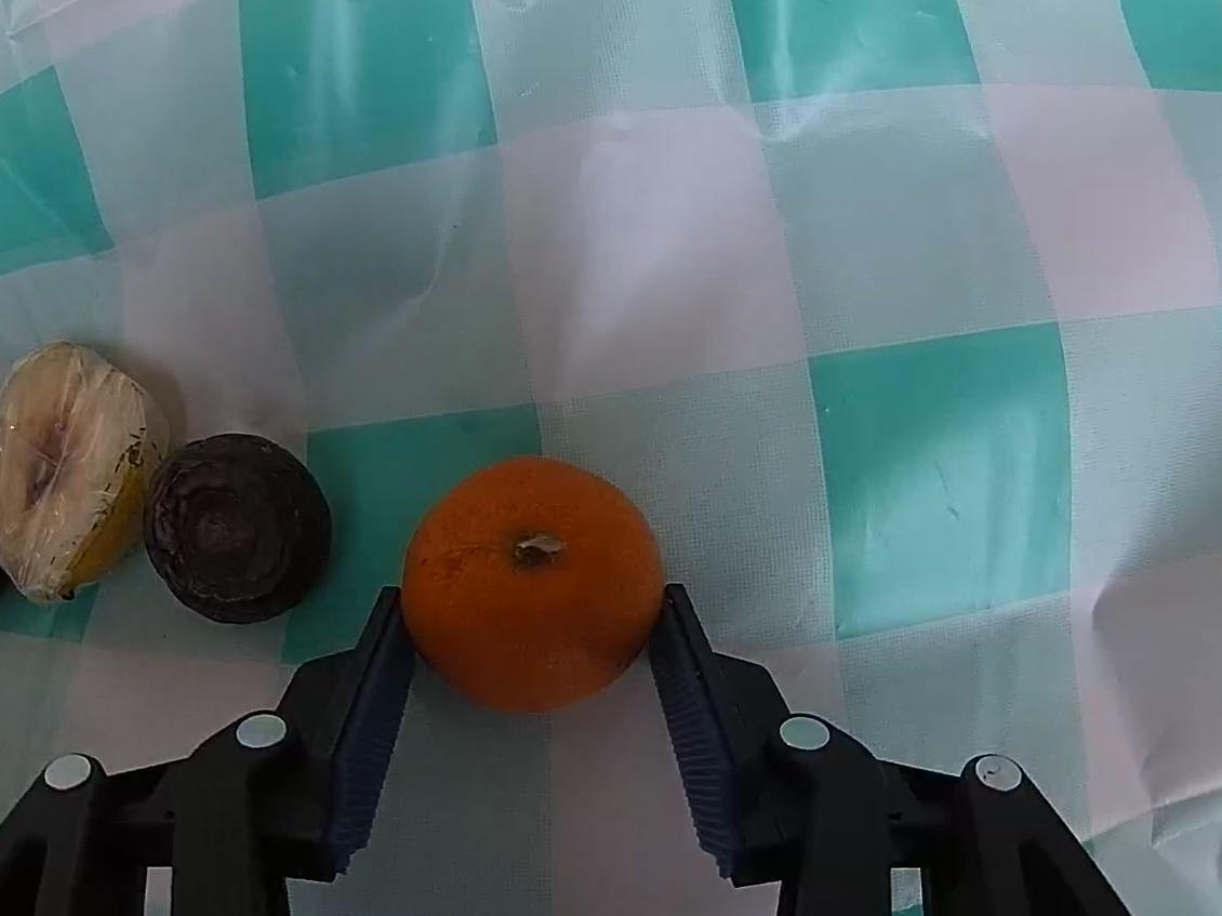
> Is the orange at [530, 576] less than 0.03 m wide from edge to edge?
No.
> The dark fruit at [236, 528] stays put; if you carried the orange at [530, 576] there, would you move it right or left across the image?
Left.
